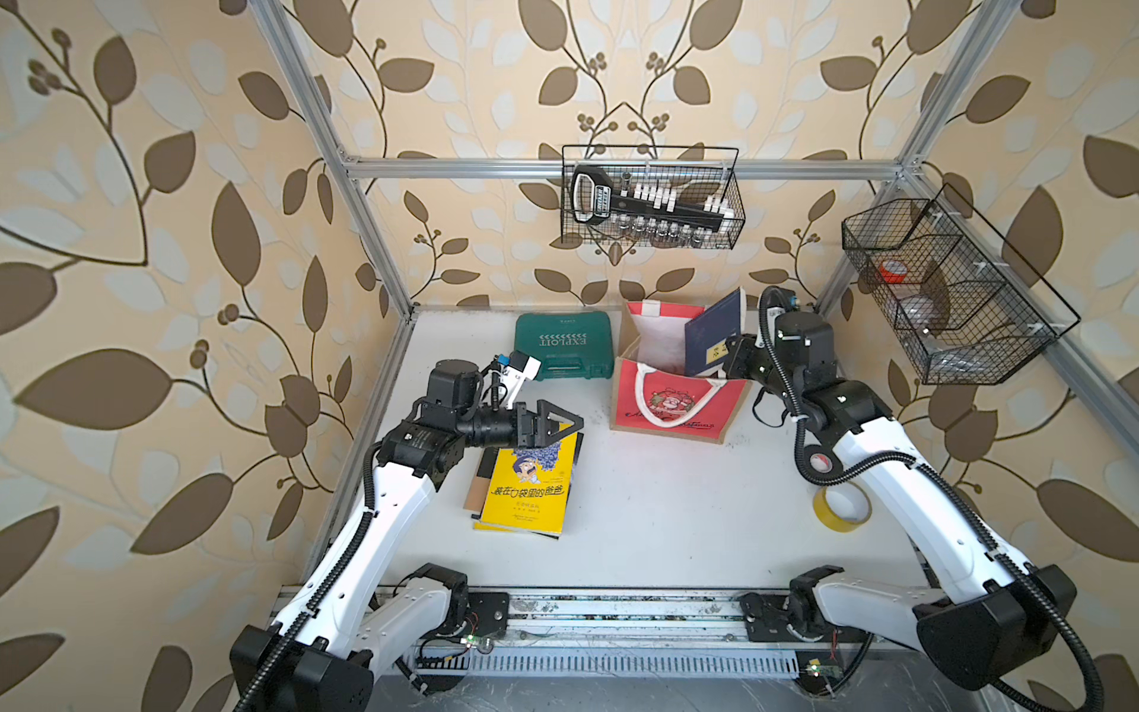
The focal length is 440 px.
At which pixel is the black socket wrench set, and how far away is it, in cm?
(648, 207), 84.4 cm
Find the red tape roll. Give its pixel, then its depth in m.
(891, 270), 0.816 m
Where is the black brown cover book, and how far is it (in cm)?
(474, 500), 79.2 cm
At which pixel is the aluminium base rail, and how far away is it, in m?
(581, 632), 0.737 m
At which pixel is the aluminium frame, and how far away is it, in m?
(355, 168), 0.924 m
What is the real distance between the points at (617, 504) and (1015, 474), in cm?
66.3
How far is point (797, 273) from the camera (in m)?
1.167
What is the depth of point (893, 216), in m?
0.948
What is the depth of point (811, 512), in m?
0.867
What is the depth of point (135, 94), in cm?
53.5
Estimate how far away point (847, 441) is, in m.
0.496
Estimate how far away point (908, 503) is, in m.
0.449
